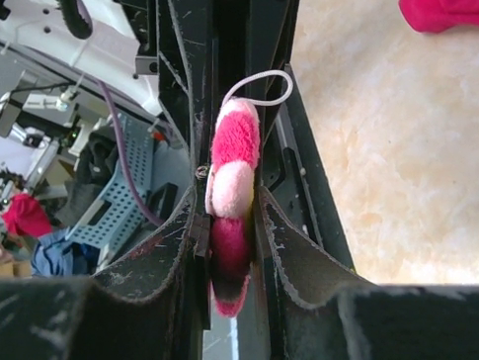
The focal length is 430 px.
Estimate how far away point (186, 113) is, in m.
0.199
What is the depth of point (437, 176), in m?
0.334
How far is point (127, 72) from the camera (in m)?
0.474
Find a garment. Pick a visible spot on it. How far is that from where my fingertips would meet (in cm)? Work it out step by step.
Where the fingertips would meet: pixel (233, 194), depth ≈ 14.9 cm
Garment: pixel (25, 217), depth ≈ 266.8 cm
Ahead = object depth - fingertip depth = 266.8 - 14.9 = 251.9 cm
Right of the fingertips ≈ -137.9 cm
Down from the fingertips ≈ 49.1 cm
Total distance = sqrt(ahead^2 + right^2 + down^2) = sqrt(251.9^2 + (-137.9)^2 + 49.1^2) = 291.3 cm
